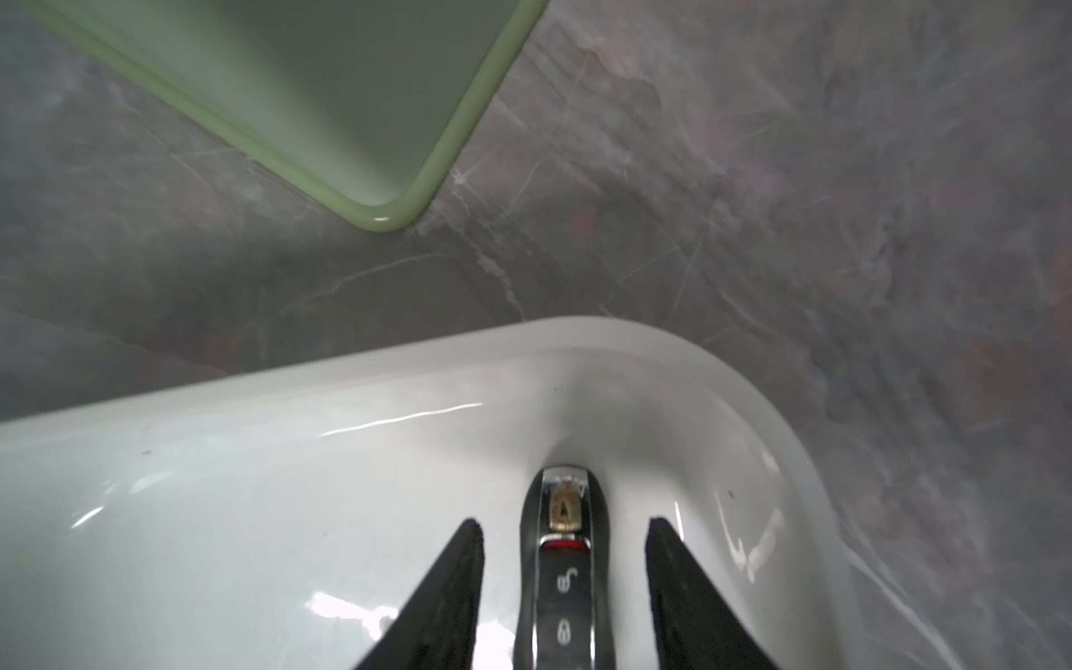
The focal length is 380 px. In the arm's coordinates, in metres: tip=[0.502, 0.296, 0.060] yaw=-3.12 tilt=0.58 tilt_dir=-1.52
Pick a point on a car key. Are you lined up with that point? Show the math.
Car key: pixel (565, 586)
Where the gripper would land: (555, 509)
Gap right in the image ≈ 0.003 m
Gap up in the image ≈ -0.021 m
Image right, in the arm's axes = (cos(yaw), sin(yaw)) = (cos(-3.12), sin(-3.12)) = (-1.000, -0.022)
Image up, in the arm's axes = (-sin(yaw), cos(yaw)) = (0.022, -1.000)
Move = gap right × image right + gap up × image up = 0.003 × (-1.000, -0.022) + (-0.021) × (0.022, -1.000) = (-0.003, 0.021) m
New position = tip + move = (0.502, 0.296) + (-0.003, 0.021) = (0.499, 0.317) m
Length of the move = √((-0.003)² + 0.021²) = 0.021 m
Lined up (within 0.02 m)? 0.021 ≥ 0.02, so no
